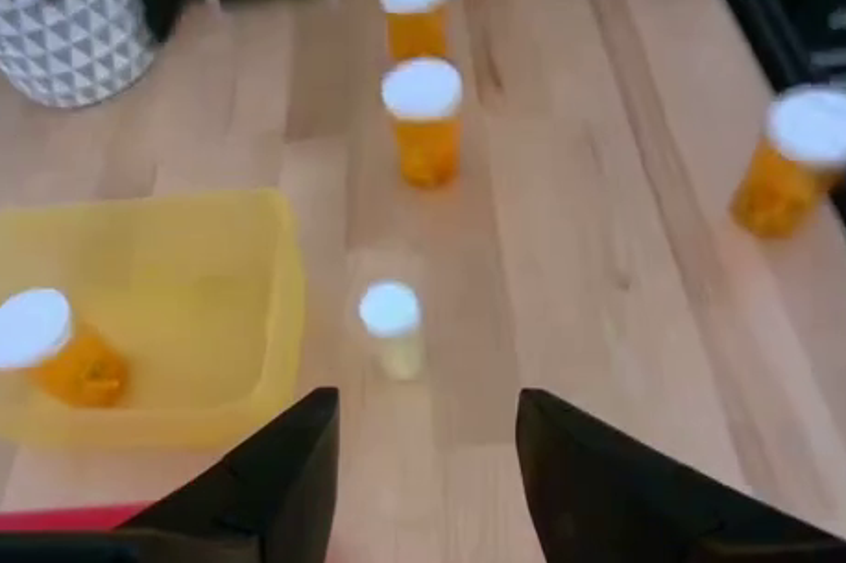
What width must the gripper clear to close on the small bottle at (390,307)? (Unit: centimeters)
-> 2.3 cm
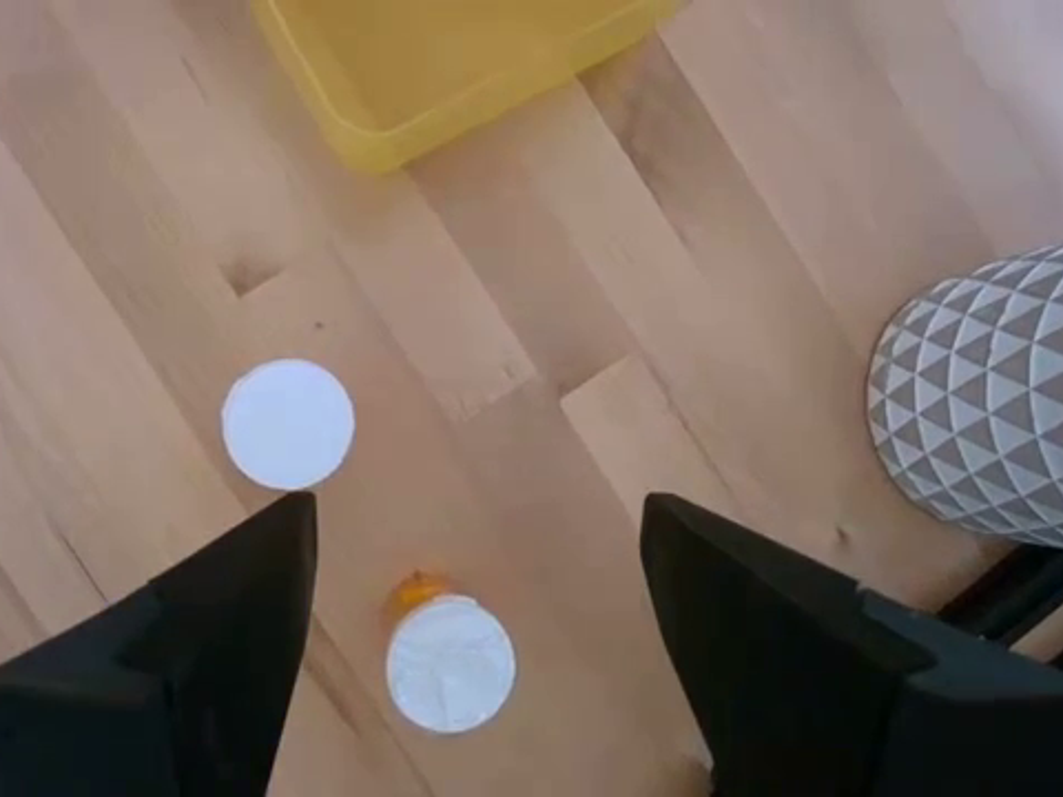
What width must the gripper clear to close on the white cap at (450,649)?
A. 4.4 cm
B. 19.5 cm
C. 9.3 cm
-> A
